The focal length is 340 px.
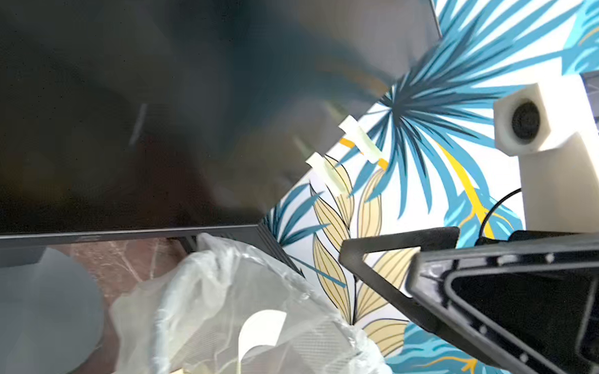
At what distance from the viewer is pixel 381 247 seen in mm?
230

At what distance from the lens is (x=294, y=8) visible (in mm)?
280

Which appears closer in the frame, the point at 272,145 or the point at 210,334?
the point at 210,334

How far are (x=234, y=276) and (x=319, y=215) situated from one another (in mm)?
536

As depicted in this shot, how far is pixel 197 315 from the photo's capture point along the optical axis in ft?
0.913

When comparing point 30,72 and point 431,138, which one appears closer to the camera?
point 30,72

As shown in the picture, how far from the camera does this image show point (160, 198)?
1.121 feet

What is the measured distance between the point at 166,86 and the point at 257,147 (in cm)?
15.8

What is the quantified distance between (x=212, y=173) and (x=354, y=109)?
0.703 feet

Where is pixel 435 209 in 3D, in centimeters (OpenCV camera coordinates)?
(25.2, 4.6, 72.3)

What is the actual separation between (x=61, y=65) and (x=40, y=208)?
122 mm

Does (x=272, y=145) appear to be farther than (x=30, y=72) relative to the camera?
Yes

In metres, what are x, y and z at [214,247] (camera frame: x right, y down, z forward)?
(-0.073, 0.048, 0.277)

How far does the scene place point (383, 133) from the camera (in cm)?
78.3

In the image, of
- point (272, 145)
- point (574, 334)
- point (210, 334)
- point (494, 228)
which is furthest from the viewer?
point (494, 228)

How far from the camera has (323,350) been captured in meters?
0.338

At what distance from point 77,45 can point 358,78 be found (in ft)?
1.032

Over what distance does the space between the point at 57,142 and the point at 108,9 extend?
0.093m

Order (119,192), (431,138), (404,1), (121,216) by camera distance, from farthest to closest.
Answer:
(431,138), (404,1), (121,216), (119,192)

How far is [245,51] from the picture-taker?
0.277 meters

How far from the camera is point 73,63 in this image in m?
0.187

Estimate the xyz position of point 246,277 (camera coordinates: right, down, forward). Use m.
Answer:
(-0.052, 0.082, 0.317)

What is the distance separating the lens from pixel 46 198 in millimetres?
239
